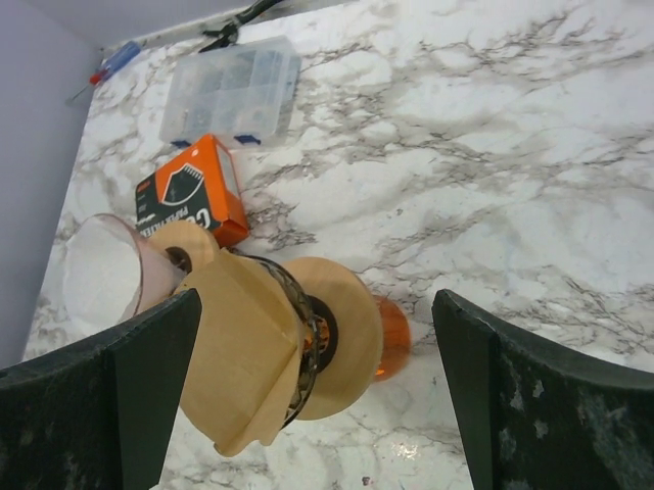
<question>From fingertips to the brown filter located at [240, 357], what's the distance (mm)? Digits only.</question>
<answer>83</answer>
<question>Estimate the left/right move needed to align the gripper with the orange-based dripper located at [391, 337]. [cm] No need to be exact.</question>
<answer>7 right</answer>
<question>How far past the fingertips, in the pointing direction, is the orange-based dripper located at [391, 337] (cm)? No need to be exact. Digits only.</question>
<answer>11</answer>
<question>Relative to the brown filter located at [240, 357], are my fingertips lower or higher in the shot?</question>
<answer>higher</answer>
